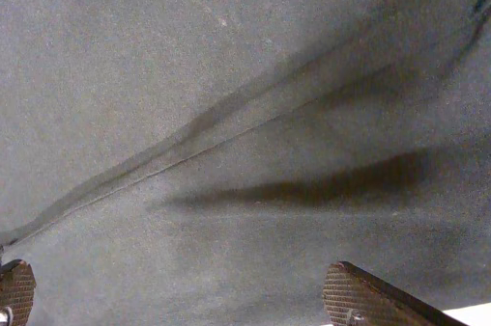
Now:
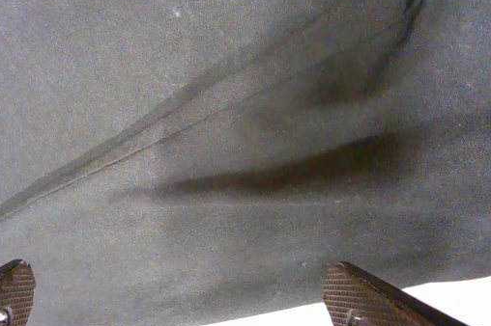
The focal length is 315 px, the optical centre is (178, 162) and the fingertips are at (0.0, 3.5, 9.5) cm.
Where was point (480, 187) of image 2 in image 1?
out of view
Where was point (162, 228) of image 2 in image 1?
[202, 237]
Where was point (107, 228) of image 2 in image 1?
[145, 236]
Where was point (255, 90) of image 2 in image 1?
[306, 99]
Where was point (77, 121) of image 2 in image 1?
[118, 129]
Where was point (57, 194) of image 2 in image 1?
[95, 205]
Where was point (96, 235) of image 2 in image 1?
[134, 244]
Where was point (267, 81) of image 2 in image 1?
[319, 90]
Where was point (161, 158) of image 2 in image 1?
[205, 168]
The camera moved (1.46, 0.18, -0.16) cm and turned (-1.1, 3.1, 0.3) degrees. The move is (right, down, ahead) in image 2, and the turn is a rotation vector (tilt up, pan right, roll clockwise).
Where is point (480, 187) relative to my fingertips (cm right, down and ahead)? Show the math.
In image 1: out of view, so can't triangulate
Estimated depth ≈ 13.3 cm
Right of the camera ≈ 12.9 cm
Down from the camera ≈ 1.1 cm
Offset = (right, down, depth) - fingertips = (12.9, 1.1, 13.3) - (0.0, 3.5, 9.5) = (12.9, -2.4, 3.8) cm
Between the fingers? no
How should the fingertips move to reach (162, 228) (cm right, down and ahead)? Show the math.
In image 1: (202, 237)
Lens distortion: small
With the camera's turn undone = (202, 237) rotated by (1.1, -3.1, -0.3) degrees = (185, 230)
Parallax in x = 185 - 162 = 23 px
Pixels from centre = 185 - 178 = 7 px
Depth = (focal length · move right - pixels from centre · move ahead) / parallax = (315 · 1.46 - 7 · (-0.16)) / 23 = (459.9 - (-1.12)) / 23 = 461.02 / 23 = 20.0 cm
Right of the camera = (x - centre x) · depth / focal length = (162 - 178) · 20.0 / 315 = -1.0 cm
Down from the camera = (y - centre y) · depth / focal length = (228 - 162) · 20.0 / 315 = 4.2 cm
Offset = (right, down, depth) - fingertips = (-1.0, 4.2, 20.0) - (0.0, 3.5, 9.5) = (-1.0, 0.7, 10.5) cm
Between the fingers? no
